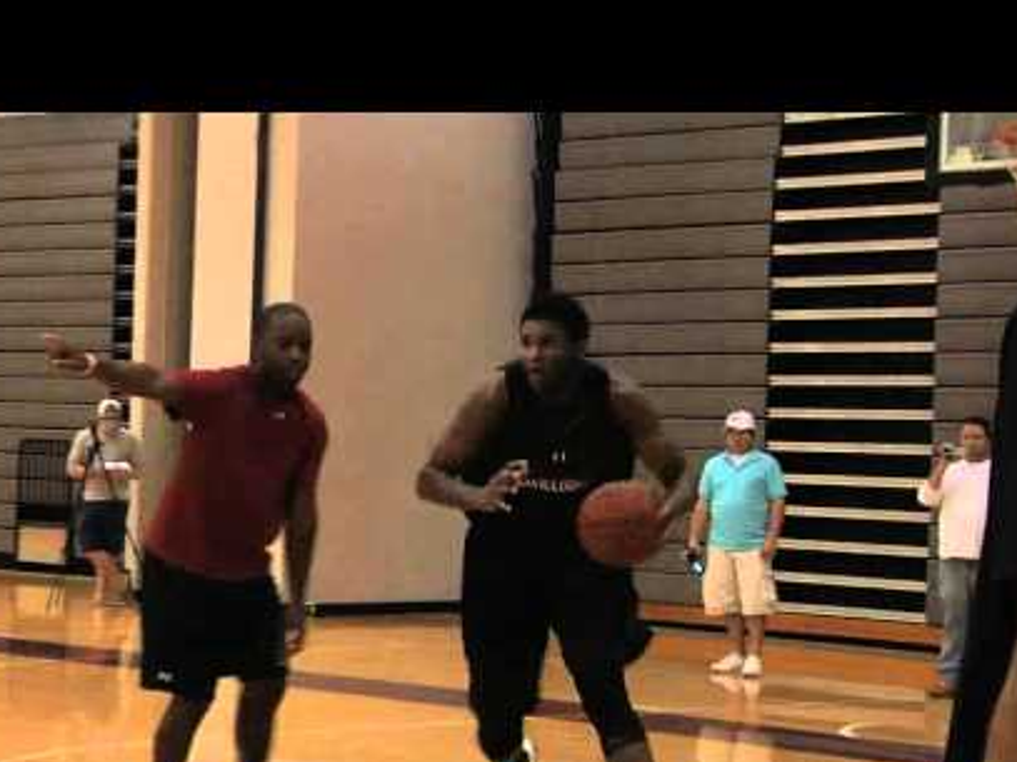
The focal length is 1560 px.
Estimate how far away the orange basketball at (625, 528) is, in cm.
536.7
